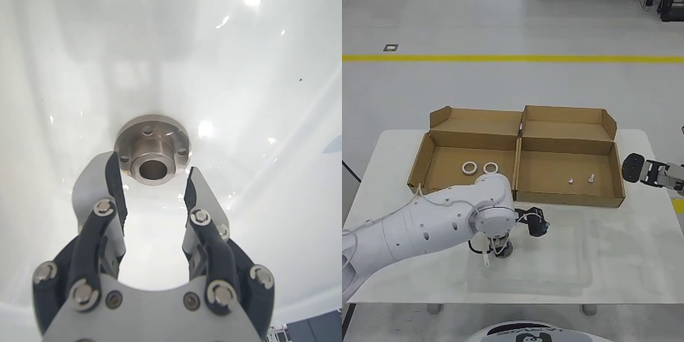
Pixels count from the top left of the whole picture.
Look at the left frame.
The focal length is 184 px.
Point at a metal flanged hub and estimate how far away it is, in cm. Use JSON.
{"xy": [153, 147], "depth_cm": 12.3}
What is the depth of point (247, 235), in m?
0.23
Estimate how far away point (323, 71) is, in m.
0.10
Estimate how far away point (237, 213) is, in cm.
19.6
